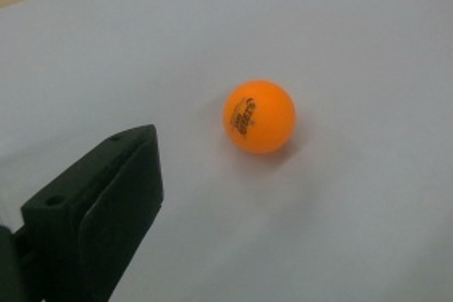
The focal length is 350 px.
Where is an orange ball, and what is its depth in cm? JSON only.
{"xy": [258, 117], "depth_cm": 17.6}
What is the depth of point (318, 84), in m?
0.237
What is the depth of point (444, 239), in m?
0.186
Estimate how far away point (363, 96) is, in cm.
23.5
